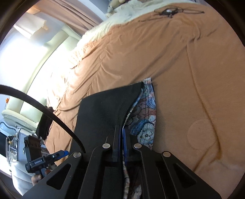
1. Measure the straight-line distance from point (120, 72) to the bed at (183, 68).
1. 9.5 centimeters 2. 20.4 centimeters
2
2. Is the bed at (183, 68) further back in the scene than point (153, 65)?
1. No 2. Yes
1
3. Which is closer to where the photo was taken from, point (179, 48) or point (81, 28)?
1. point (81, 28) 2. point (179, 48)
2
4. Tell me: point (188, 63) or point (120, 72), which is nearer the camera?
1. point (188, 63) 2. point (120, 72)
1
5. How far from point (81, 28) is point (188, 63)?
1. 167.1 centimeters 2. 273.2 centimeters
1
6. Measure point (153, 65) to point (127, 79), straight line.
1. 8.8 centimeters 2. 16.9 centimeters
1
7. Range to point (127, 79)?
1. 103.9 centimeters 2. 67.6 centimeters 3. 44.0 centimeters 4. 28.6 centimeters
4
